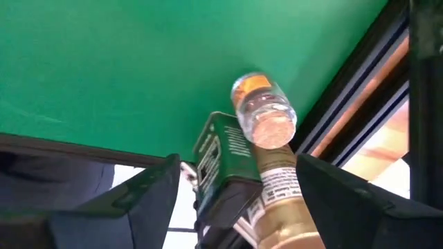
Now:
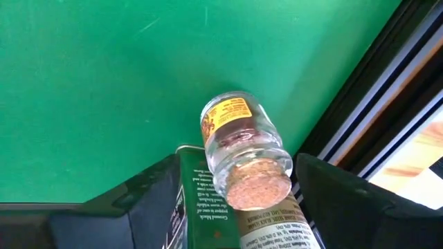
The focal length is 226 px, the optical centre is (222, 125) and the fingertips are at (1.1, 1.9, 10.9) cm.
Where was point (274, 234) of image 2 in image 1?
[280, 173]
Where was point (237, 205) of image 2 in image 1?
[258, 142]
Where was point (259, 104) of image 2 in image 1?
[274, 82]
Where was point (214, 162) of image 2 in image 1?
[245, 113]
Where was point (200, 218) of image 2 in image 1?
[231, 153]
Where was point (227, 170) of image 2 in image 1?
[254, 116]
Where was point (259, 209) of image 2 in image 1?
[272, 150]
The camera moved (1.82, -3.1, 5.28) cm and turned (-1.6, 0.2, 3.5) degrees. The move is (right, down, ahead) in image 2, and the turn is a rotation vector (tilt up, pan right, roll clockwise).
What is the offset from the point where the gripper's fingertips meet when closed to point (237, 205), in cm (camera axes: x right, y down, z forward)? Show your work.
In image 1: (258, 142)
Lens distortion: small
With the camera's turn undone = (258, 142) rotated by (1.6, -0.2, -3.5) degrees = (258, 133)
Disparity in y = 133 - 205 = -72 px
Pixels from centre = 133 - 125 = 8 px
Depth = (focal length · move down - pixels from centre · move ahead) / disparity = (226 · (-3.1) - 8 · 5.28) / (-72) = (-700.6 - 42.24) / (-72) = -742.84 / (-72) = 10.3 cm
Right of the camera = (x - centre x) · depth / focal length = (237 - 222) · 10.3 / 226 = 0.7 cm
Down from the camera = (y - centre y) · depth / focal length = (205 - 125) · 10.3 / 226 = 3.6 cm
Offset = (right, down, depth) - fingertips = (0.7, 3.6, 10.3) - (1.1, 1.9, 10.9) = (-0.4, 1.7, -0.6) cm
If I closed now, would that point be between the fingertips? maybe
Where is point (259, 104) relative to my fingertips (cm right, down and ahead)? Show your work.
In image 1: (274, 82)
Lens distortion: small
With the camera's turn undone = (274, 82) rotated by (1.6, -0.2, -3.5) degrees = (271, 72)
Disparity in y = 72 - 104 = -32 px
Pixels from centre = 72 - 125 = -53 px
Depth = (focal length · move down - pixels from centre · move ahead) / disparity = (226 · (-3.1) - (-53) · 5.28) / (-32) = (-700.6 - (-279.84)) / (-32) = -420.76 / (-32) = 13.1 cm
Right of the camera = (x - centre x) · depth / focal length = (259 - 222) · 13.1 / 226 = 2.1 cm
Down from the camera = (y - centre y) · depth / focal length = (104 - 125) · 13.1 / 226 = -1.2 cm
Offset = (right, down, depth) - fingertips = (2.1, -1.2, 13.1) - (1.1, 1.9, 10.9) = (1.0, -3.1, 2.2) cm
If I closed now, would that point be between the fingertips? no
